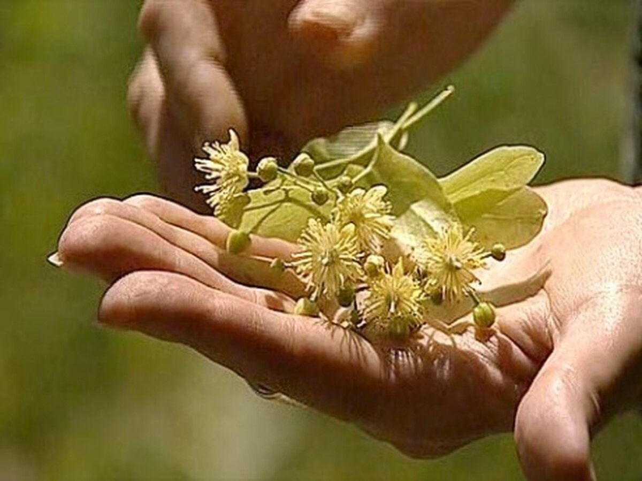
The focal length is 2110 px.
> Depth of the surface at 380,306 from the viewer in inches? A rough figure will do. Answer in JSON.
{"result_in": 18}
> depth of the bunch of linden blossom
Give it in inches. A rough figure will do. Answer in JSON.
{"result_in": 19}
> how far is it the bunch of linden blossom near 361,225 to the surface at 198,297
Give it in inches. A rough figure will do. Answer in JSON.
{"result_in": 2}
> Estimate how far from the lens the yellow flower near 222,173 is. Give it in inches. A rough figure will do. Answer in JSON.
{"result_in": 19}
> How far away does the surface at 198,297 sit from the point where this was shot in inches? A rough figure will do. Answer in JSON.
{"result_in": 17}
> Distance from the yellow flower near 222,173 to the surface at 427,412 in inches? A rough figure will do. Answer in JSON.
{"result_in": 3}
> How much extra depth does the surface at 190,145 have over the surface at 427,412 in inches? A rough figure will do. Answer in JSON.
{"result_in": 4}
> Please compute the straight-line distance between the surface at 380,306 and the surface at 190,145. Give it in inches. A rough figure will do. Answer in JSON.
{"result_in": 4}
